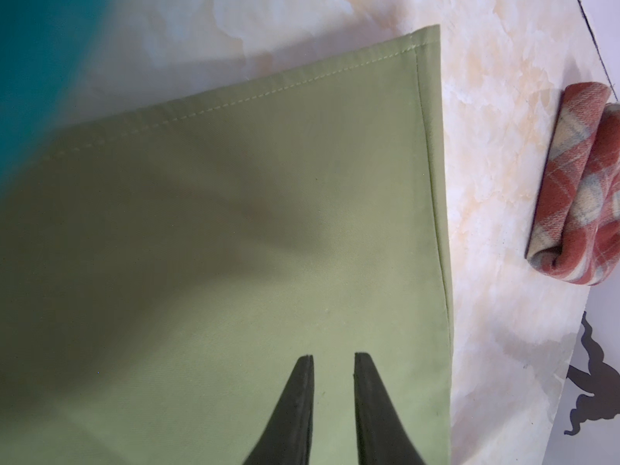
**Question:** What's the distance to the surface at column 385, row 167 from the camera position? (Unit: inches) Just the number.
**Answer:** 5.5

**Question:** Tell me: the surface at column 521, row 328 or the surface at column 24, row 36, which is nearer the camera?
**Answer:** surface at column 24, row 36

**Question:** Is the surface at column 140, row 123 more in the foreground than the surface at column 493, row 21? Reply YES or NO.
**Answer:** YES

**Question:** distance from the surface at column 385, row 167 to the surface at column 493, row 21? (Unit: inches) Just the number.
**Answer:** 6.4

